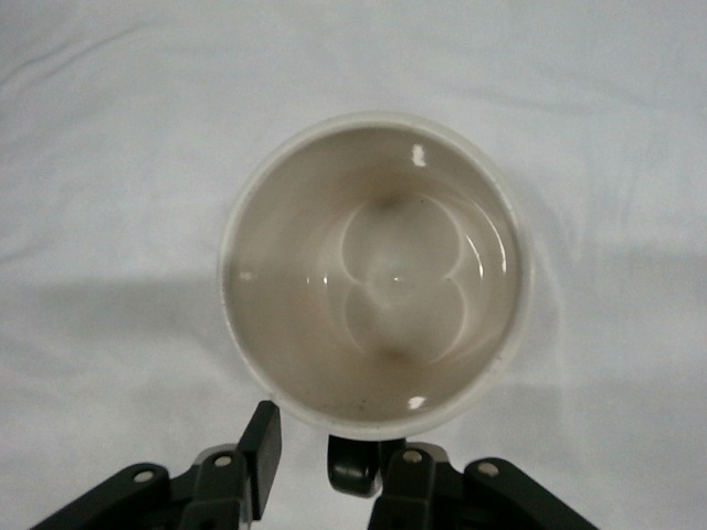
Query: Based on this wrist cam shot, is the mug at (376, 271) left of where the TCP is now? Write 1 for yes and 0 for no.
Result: 0
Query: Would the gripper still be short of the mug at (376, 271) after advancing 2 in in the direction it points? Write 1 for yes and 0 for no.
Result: 0
